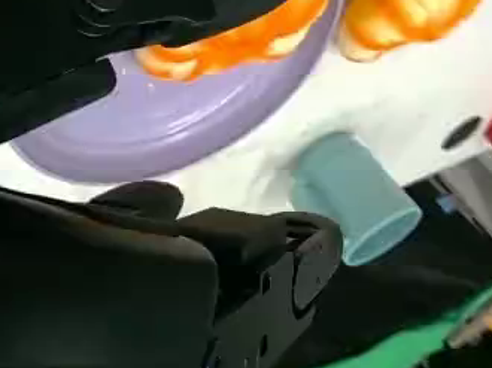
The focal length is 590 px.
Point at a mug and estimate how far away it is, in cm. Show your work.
Position in the image: (354, 197)
Edge pixels: (306, 149), (392, 246)
Size in pixels = sqrt((392 - 306)^2 + (246 - 149)^2) = 130 px
Physical size ≈ 11.8 cm
Depth = focal length * physical size / size in pixels = 590 * 11.8 / 130 = 53.6 cm
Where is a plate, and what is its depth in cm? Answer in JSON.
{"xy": [139, 139], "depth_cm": 35.6}
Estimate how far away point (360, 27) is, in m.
0.380
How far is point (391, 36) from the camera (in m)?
0.381
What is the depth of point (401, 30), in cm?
37.6
